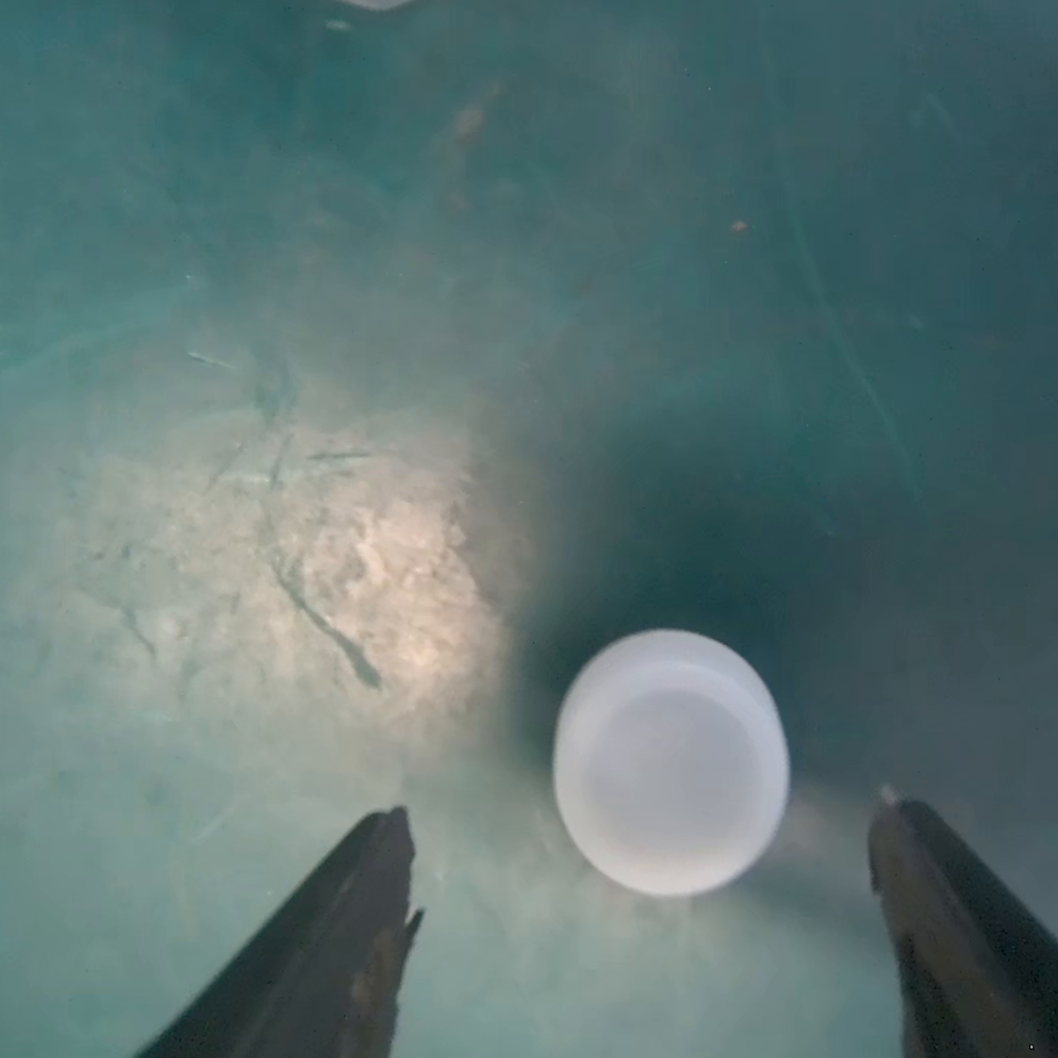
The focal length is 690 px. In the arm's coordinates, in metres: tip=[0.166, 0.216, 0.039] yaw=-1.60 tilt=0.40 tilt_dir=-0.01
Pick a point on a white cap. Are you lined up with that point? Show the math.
White cap: at (667, 737)
Going straight down, the gripper lands at: (635, 779)
Offset right in the picture ≈ 0.005 m
Offset up in the picture ≈ 0.007 m
Picture right, in the arm's axes = (cos(yaw), sin(yaw)) = (cos(-1.60), sin(-1.60)) = (-0.029, -1.000)
Picture up, in the arm's axes = (-sin(yaw), cos(yaw)) = (1.000, -0.029)
Move = offset right × picture right + offset up × picture up = 0.005 × (-0.029, -1.000) + 0.007 × (1.000, -0.029) = (0.007, -0.005) m
New position = tip + move = (0.166, 0.216) + (0.007, -0.005) = (0.173, 0.211) m
Distance to move = √(0.007² + (-0.005)²) = 0.009 m
Lined up (within 0.02 m)? 0.009 < 0.02, so yes
